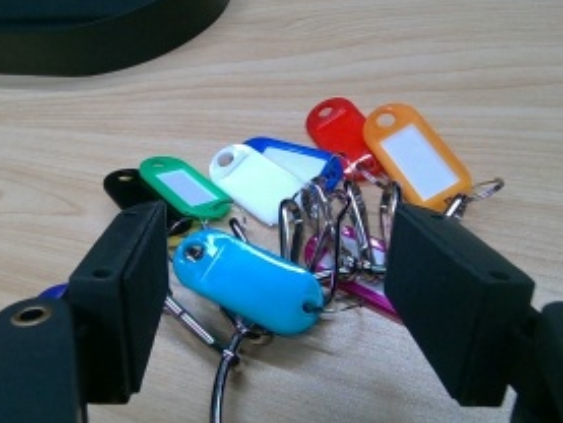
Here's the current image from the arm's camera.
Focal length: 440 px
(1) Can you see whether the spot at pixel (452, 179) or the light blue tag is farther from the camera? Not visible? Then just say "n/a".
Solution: spot at pixel (452, 179)
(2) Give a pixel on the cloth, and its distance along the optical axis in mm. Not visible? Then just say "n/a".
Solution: n/a
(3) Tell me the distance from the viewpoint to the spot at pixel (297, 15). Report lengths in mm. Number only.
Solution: 265
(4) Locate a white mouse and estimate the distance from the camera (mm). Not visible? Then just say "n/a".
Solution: n/a
